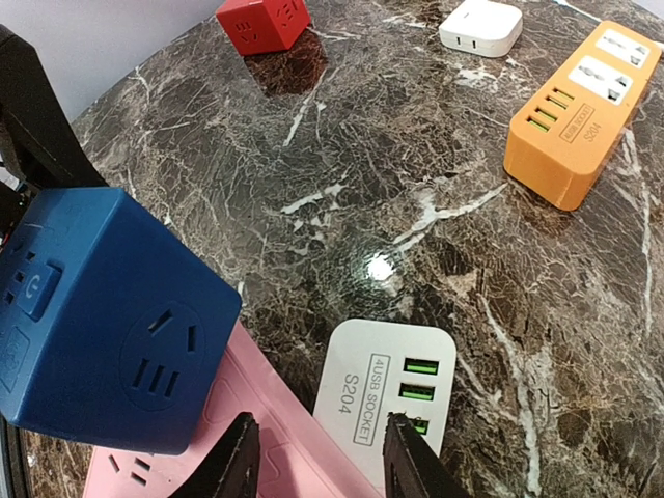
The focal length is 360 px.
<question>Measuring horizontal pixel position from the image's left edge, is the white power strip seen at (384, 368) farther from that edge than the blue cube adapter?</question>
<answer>yes</answer>
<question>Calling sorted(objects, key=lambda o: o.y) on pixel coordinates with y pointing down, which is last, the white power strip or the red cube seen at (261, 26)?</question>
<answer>the white power strip</answer>
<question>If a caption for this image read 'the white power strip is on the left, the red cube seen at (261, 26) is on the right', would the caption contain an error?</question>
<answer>yes</answer>
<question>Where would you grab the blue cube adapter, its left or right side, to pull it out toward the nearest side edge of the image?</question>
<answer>left</answer>
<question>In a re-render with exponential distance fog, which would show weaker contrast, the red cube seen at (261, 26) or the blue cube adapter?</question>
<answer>the red cube</answer>
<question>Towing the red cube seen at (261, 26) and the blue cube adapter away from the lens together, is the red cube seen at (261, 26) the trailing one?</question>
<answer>no</answer>
